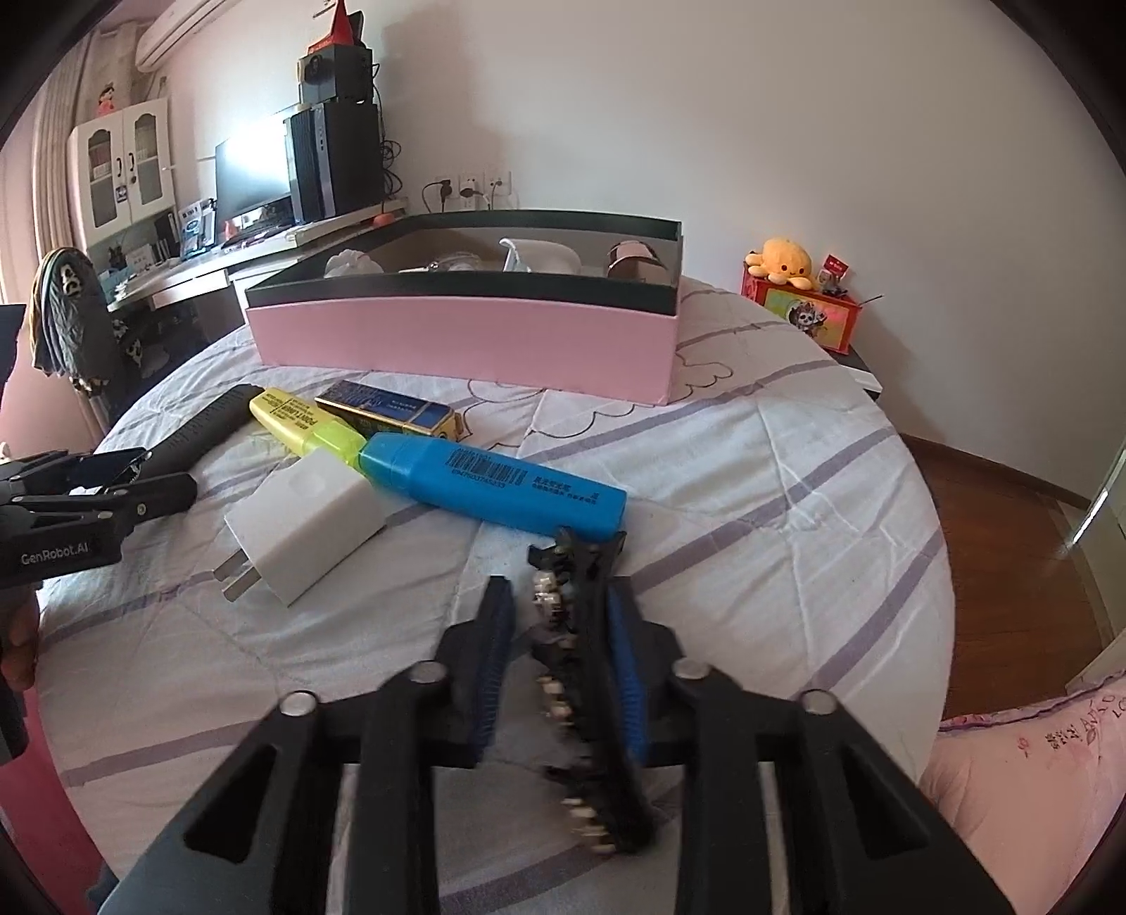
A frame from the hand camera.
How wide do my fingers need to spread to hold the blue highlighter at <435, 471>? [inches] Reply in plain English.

Something like 0.9 in.

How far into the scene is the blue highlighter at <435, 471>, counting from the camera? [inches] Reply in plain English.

It's about 5.8 in away.

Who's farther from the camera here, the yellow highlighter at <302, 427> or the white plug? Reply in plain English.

The yellow highlighter, it's more distant.

